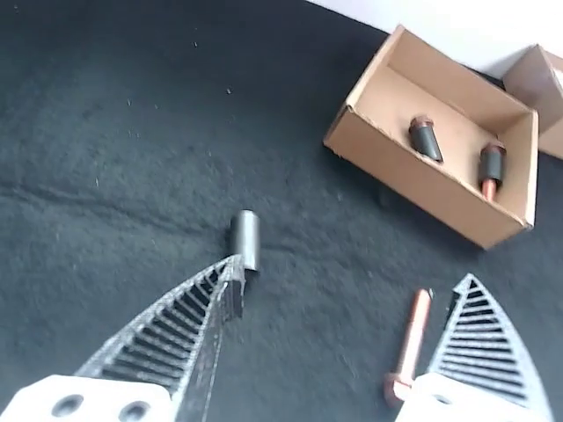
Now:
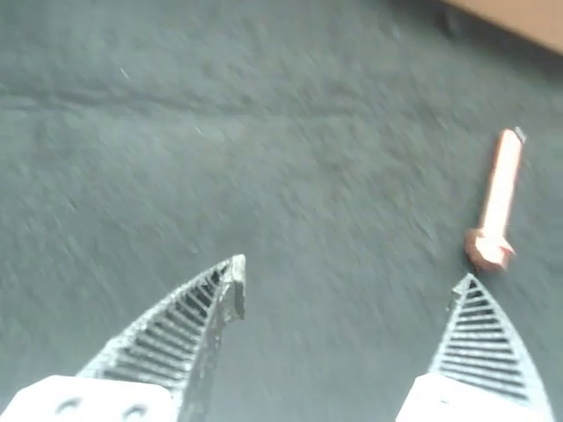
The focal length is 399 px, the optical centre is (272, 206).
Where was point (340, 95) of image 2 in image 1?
[287, 235]
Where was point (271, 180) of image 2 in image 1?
hidden
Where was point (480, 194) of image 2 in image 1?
[400, 344]
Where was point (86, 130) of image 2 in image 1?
[44, 224]
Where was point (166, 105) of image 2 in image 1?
[129, 216]
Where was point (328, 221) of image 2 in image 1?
[262, 350]
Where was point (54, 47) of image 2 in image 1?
[37, 146]
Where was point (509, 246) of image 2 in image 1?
hidden
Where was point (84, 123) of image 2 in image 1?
[43, 217]
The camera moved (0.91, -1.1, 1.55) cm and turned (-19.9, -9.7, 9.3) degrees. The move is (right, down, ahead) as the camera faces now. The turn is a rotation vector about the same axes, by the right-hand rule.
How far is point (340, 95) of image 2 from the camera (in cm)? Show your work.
Match in image 1: (287, 235)
Lens distortion: small
With the camera's turn undone = (287, 235) rotated by (19.9, 9.7, -9.3) degrees = (351, 84)
Shift in x = 351 − 340 = 11 px
Pixels from centre = 351 − 272 = 79 px
Depth = (focal length × move right − pixels from centre × move ahead) ÷ shift = (399 × 0.91 − 79 × 1.55) ÷ 11 = (363.09 − 122.45) ÷ 11 = 240.64 ÷ 11 = 21.9 cm
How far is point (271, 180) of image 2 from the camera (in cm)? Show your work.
Match in image 1: hidden, so can't triangulate
Estimated depth ≈ 20.7 cm
